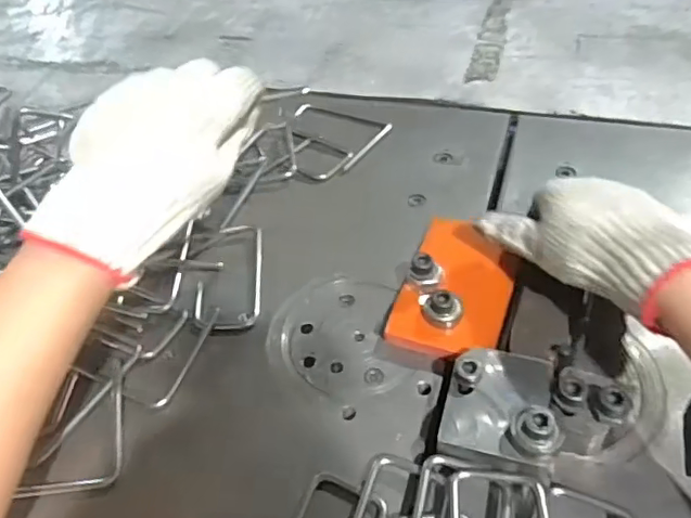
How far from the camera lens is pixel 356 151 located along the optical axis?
58.3 centimetres

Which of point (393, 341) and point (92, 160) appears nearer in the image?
point (92, 160)

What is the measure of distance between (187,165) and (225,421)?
0.172m

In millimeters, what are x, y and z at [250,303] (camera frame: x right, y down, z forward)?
(-74, 35, 463)

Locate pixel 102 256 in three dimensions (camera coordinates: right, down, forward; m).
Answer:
(-0.128, -0.001, 0.316)

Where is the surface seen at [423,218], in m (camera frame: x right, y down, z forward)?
(0.067, -0.035, 0.514)

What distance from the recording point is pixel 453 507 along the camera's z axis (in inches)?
12.85

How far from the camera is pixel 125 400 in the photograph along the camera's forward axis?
1.340ft

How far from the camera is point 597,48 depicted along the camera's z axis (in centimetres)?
68.2

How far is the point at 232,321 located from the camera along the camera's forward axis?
0.453 metres

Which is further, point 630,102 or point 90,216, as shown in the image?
point 630,102

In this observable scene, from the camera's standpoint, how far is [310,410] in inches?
15.74

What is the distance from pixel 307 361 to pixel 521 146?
30.1 cm

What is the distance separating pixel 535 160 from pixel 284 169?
0.235 metres

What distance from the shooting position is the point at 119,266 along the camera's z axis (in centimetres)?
32.1

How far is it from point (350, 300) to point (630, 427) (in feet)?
0.675

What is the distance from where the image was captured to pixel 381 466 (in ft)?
1.175

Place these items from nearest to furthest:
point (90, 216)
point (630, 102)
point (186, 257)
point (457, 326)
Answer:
point (90, 216), point (457, 326), point (186, 257), point (630, 102)

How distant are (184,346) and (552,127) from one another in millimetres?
405

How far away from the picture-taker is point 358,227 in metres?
0.513

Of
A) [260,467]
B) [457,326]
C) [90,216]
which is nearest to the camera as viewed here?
[90,216]

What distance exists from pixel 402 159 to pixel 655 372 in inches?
11.25

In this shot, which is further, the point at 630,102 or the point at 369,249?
the point at 630,102
